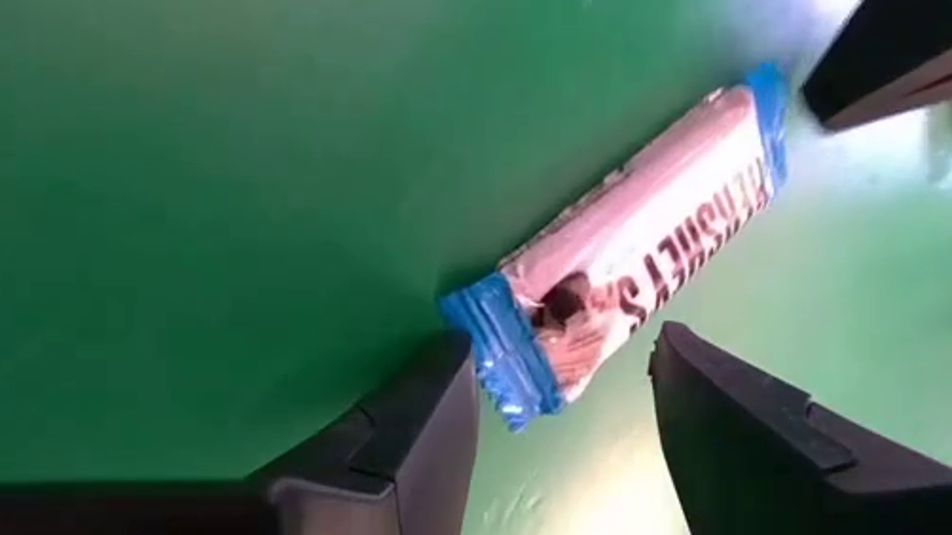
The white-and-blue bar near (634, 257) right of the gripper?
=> yes
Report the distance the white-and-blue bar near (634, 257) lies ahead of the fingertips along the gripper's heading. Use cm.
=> approx. 0.6 cm
